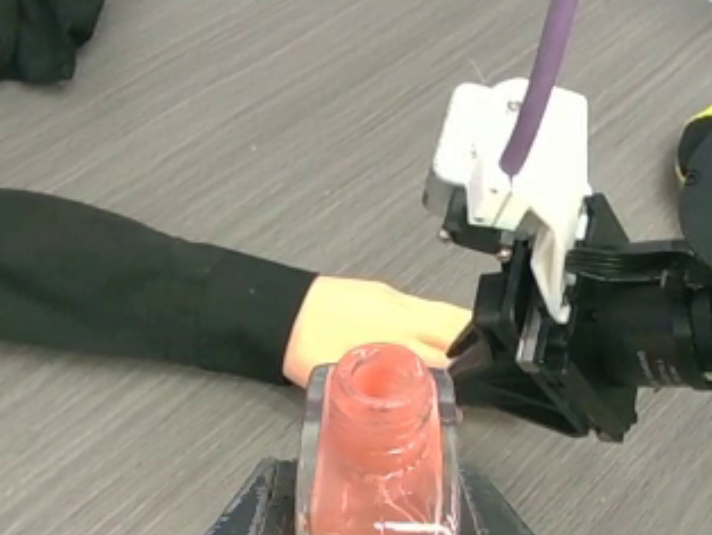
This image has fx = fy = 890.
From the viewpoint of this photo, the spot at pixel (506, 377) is 37.2 cm away.
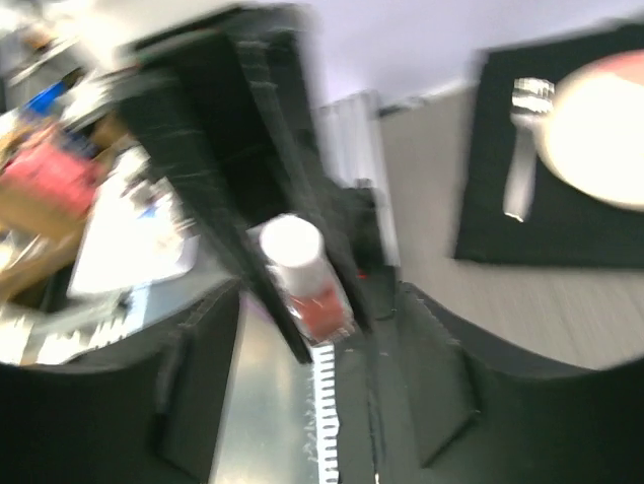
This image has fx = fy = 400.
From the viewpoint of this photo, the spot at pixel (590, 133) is 46.0 cm away.
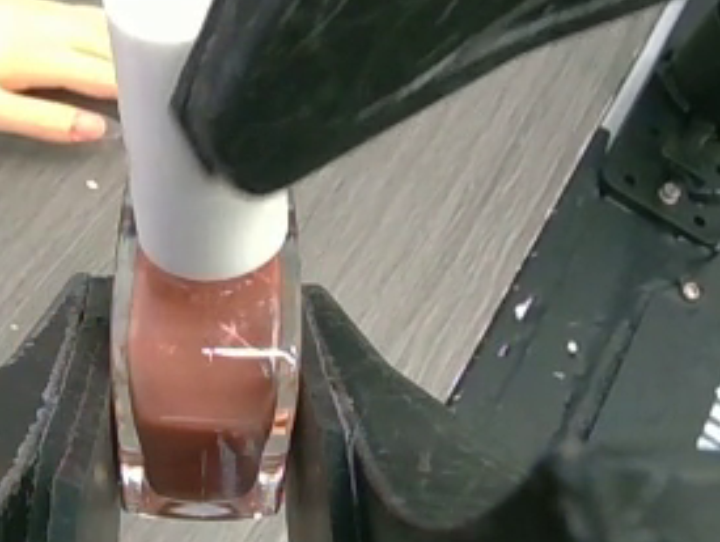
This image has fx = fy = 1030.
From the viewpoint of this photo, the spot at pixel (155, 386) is 10.5 cm away.
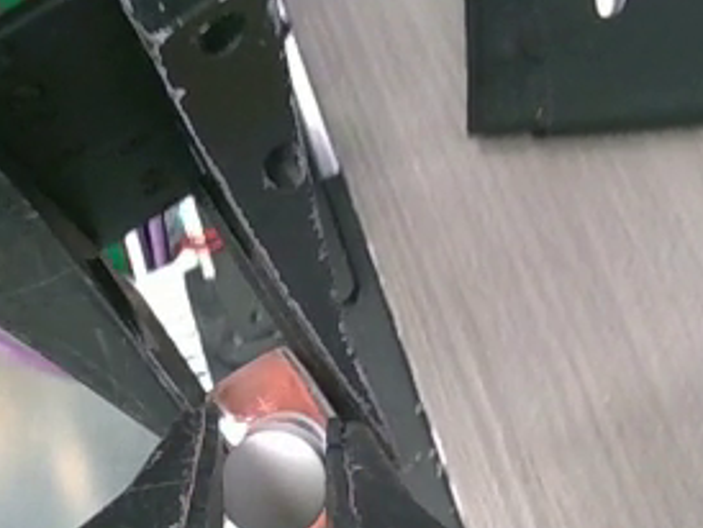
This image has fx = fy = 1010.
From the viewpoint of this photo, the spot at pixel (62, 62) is 15.6 cm away.
